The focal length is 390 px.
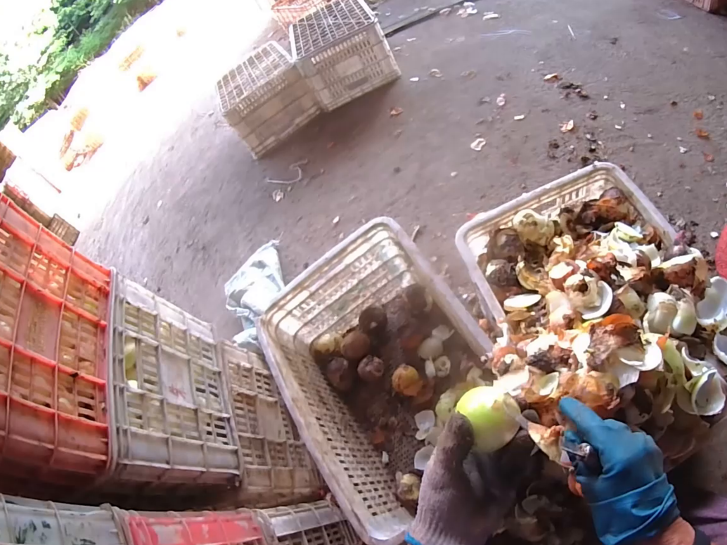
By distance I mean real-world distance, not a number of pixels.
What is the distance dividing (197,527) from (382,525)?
0.315 meters

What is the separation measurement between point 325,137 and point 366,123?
16.2cm

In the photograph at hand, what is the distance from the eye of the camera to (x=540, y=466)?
2.099 ft

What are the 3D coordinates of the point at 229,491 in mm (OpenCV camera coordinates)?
(-290, 409, 650)

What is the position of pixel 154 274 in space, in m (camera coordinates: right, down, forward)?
(-0.919, -0.013, 1.516)

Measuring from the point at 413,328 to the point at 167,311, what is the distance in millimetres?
549

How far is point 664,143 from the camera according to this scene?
0.878 m

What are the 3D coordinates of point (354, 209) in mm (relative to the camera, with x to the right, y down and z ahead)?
(-30, -190, 1182)

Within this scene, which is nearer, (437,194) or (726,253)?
(726,253)

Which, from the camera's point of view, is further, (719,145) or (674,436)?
(719,145)

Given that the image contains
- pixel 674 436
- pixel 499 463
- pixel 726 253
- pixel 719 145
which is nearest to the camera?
pixel 499 463

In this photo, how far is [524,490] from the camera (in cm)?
61.5

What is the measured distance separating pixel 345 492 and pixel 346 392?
0.330 m

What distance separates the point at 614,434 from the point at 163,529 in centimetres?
57.7

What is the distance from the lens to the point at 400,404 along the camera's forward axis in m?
0.839

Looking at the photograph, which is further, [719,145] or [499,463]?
[719,145]

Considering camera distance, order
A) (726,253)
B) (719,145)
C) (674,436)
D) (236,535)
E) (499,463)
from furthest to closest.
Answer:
(719,145) > (726,253) > (236,535) > (674,436) > (499,463)

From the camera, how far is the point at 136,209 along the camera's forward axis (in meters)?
1.945

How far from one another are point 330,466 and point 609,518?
0.462m

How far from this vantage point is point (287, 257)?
1197mm

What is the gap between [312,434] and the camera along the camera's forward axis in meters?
0.634

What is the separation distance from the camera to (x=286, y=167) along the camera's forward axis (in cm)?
142.2

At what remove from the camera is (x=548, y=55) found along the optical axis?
1259 mm
